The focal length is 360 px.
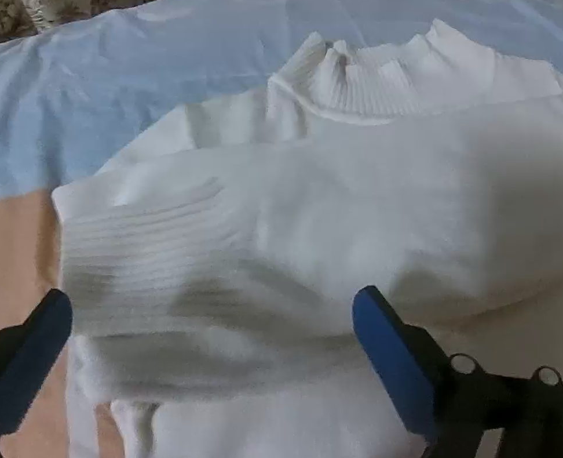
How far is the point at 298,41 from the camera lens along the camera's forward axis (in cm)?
25.3

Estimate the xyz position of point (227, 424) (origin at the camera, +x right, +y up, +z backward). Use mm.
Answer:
(-19, -82, -133)

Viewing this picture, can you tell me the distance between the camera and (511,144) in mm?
196

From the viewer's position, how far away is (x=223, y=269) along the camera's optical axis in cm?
15.1

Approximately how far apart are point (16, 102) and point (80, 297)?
22.1 cm

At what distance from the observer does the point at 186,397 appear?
12.9 centimetres

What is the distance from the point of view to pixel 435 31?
0.243 m

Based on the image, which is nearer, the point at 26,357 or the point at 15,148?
the point at 26,357

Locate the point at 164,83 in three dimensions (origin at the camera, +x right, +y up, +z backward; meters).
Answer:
(-0.084, 0.107, -0.235)

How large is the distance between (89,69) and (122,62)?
0.031 m

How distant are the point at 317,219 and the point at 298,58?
12.5 centimetres

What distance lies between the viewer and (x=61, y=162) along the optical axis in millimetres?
202

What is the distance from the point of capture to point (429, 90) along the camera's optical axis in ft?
0.718

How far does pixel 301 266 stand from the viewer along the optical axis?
157 mm

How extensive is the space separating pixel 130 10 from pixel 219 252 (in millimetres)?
289

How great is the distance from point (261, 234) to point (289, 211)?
0.062ft

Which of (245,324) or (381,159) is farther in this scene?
(381,159)

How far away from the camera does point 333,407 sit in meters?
0.137

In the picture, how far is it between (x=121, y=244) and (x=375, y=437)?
142 millimetres

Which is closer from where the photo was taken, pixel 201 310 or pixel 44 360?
pixel 44 360

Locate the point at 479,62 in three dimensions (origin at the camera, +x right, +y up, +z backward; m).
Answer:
(0.164, 0.121, -0.228)

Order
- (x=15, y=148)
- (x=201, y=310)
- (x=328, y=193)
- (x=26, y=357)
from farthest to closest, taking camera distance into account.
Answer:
(x=15, y=148)
(x=328, y=193)
(x=201, y=310)
(x=26, y=357)

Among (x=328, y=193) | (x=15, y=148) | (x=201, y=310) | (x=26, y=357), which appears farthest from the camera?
(x=15, y=148)
